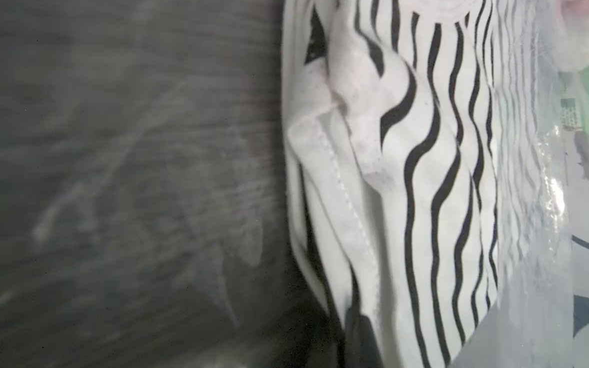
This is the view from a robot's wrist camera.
From the lens, the striped cloth at (x=419, y=119) is about 10 centimeters away.
The surface at (x=584, y=84) lies at roughly 30 centimeters from the camera.
Measured from the camera, the surface at (x=585, y=350) is 48 centimeters away.
The segment joining the striped cloth at (x=419, y=119) and the surface at (x=382, y=133) has a length of 2 centimeters.
The estimated distance from the surface at (x=235, y=108) to the surface at (x=585, y=350) is 65 centimeters.
